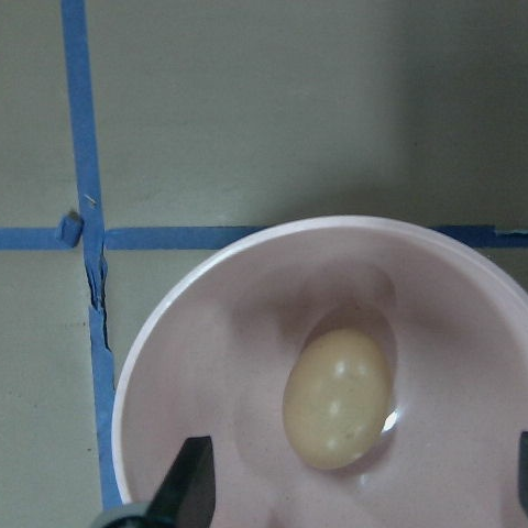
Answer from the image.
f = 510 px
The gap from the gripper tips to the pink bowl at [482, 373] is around 0.064 metres.
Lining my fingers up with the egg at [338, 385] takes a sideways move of 0.007 metres to the left.
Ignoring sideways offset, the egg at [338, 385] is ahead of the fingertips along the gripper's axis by 0.035 metres.
